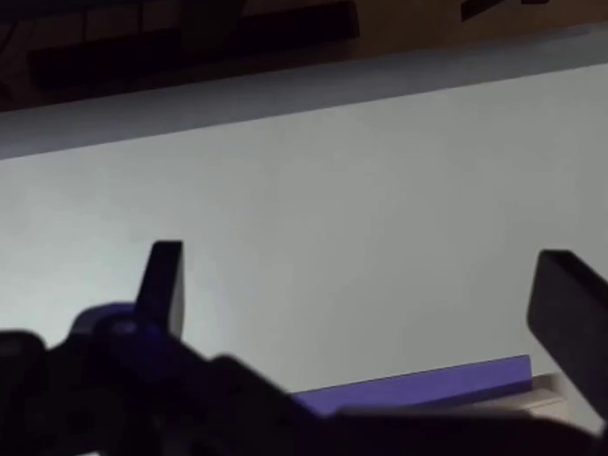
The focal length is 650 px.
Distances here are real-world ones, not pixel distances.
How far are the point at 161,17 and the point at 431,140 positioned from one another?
801 millimetres

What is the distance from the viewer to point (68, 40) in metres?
1.13

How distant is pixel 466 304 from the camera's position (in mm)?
540

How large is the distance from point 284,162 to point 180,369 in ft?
1.33

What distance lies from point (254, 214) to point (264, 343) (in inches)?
3.97

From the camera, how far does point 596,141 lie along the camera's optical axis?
0.55 m

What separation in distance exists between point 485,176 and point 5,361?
0.48 m

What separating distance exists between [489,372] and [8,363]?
50.1 cm

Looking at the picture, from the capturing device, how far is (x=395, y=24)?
1.29 meters

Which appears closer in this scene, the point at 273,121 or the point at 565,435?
the point at 565,435

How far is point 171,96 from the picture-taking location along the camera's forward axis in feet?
1.57

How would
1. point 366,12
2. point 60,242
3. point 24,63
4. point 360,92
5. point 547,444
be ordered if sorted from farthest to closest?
point 366,12 → point 24,63 → point 360,92 → point 60,242 → point 547,444

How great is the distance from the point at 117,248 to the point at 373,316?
20.7cm

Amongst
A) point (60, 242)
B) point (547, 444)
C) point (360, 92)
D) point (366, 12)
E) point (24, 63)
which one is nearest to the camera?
point (547, 444)

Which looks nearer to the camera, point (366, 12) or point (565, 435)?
point (565, 435)

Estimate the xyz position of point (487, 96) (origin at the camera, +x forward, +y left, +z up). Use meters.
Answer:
(0.525, -0.144, 0.105)

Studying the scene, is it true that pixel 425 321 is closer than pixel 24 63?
Yes

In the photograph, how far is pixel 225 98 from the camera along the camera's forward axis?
485 millimetres

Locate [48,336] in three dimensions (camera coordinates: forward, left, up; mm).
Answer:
(474, 191, -82)

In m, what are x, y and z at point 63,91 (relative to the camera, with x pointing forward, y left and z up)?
(1.126, 0.436, 0.248)

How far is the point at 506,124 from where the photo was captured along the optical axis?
1.743 ft

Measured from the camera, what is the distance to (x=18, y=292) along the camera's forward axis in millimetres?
466

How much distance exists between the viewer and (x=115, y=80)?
1145 mm
